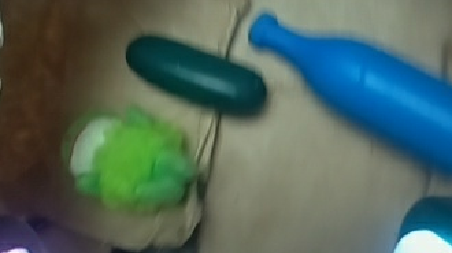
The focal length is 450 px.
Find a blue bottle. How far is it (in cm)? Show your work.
Pixel: (421, 114)
Endpoints: (353, 121), (388, 53)
Span in pixels = √((388 − 353)² + (121 − 53)²) = 76 px
Real span ≈ 3.2 cm
Depth = focal length × real span ÷ span in pixels = 450 × 3.2 ÷ 76 = 18.9 cm
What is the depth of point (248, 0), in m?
0.22
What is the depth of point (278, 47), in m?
0.21
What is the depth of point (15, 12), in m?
0.21
